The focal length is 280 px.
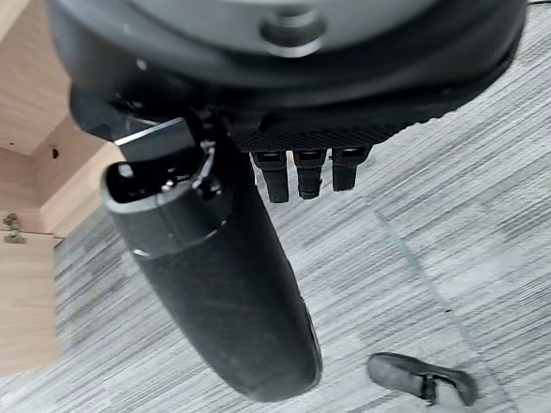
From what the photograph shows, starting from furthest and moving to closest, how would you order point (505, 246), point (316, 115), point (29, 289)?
point (29, 289) > point (505, 246) > point (316, 115)

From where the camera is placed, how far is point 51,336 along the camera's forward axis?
0.878 m

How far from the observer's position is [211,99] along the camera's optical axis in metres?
0.054

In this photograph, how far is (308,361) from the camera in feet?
0.282

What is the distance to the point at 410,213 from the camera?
0.594m

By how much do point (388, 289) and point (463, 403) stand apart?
223 millimetres

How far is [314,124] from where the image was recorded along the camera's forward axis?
0.208ft

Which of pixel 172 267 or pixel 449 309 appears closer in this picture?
pixel 172 267

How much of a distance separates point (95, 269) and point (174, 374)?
47.3cm

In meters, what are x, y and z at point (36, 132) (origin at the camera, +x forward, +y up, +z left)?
(0.970, 0.247, 0.800)

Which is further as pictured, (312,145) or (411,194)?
(411,194)

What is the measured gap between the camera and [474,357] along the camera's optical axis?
514mm

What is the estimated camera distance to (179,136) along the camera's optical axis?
57 millimetres

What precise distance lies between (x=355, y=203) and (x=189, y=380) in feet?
2.116

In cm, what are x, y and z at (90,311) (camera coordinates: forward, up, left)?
(97.4, -36.0, 63.3)

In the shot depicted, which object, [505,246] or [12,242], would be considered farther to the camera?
[12,242]

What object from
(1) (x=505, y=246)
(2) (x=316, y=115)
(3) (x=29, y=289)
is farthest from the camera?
(3) (x=29, y=289)

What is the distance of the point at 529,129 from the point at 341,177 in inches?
23.80

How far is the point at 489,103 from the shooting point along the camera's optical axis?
0.569m

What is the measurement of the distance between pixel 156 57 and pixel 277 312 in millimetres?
62

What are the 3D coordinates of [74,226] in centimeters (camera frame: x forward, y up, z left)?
(102.2, -7.1, 71.5)

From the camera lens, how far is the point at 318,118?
0.200 feet

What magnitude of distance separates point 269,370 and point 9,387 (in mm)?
1657
